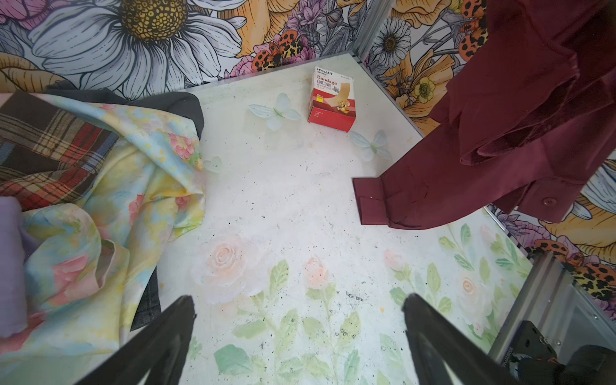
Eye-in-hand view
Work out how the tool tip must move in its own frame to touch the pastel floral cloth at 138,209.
left by 203 millimetres / down by 61 millimetres / forward by 174 millimetres
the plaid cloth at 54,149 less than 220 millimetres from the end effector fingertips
nope
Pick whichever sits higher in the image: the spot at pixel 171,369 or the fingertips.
the fingertips
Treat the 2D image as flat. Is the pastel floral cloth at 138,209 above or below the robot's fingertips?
above
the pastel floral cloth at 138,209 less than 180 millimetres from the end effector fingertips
nope
